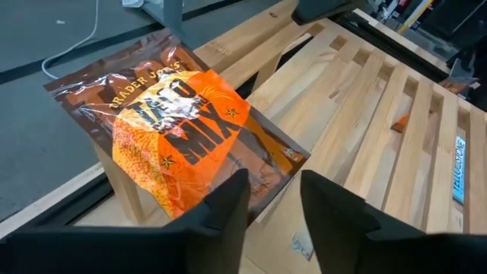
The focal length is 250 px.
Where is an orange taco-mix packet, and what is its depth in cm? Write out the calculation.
Position in the image: (168, 119)
Edge pixels: (129, 176), (217, 75)
Apparent size = sqrt((217 - 129)^2 + (176 - 75)^2) = 134 px
Physical size ≈ 7.4 cm
Distance from the camera = focal length * physical size / apparent size = 250 * 7.4 / 134 = 13.8 cm
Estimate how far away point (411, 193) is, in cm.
16.5
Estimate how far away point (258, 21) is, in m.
0.226
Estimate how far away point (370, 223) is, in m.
0.060
